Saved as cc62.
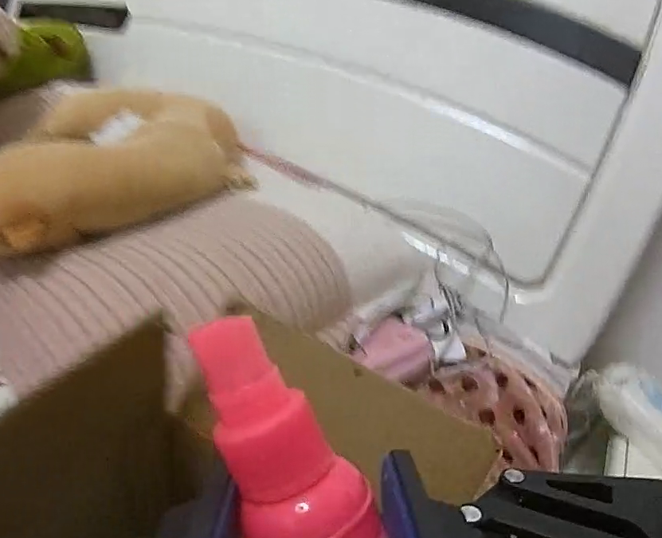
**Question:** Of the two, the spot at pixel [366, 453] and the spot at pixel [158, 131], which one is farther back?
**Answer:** The spot at pixel [158, 131]

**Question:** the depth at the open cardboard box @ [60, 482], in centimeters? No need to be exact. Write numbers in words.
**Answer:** Seventeen centimetres

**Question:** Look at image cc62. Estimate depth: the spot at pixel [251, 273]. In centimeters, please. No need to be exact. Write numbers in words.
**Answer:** Thirty-nine centimetres

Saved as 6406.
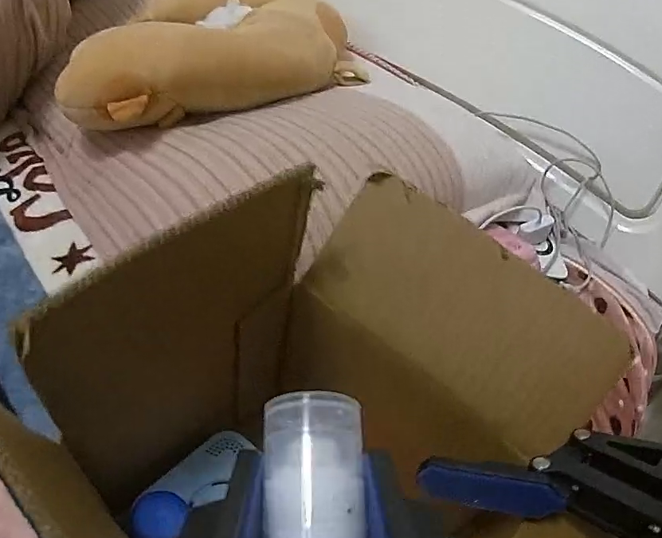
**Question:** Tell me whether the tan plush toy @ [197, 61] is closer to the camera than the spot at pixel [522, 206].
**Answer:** Yes

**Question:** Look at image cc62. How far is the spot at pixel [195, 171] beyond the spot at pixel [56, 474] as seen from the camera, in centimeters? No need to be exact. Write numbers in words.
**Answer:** Thirty-two centimetres

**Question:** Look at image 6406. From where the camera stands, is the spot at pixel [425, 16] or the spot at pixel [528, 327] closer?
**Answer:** The spot at pixel [528, 327]

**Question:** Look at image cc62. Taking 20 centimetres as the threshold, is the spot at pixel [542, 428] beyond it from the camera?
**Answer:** Yes

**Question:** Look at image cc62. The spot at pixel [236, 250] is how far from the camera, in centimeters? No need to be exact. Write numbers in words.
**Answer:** Forty-one centimetres

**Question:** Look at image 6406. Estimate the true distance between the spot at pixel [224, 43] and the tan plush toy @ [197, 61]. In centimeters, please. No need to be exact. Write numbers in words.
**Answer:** Four centimetres

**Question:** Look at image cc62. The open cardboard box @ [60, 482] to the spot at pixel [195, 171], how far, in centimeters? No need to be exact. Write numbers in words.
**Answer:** Thirty-seven centimetres

